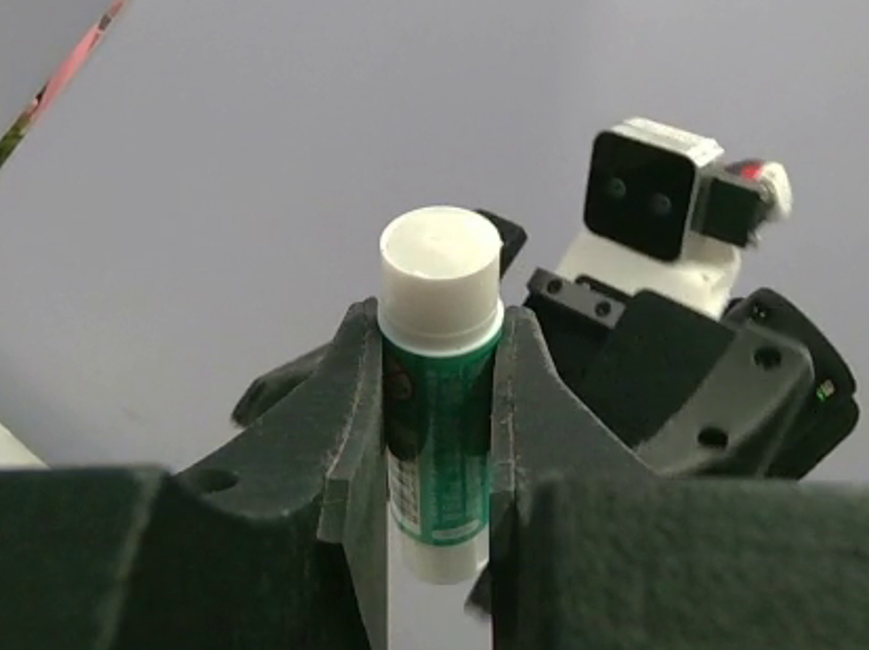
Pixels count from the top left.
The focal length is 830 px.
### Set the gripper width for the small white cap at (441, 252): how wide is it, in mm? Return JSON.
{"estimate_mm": 17}

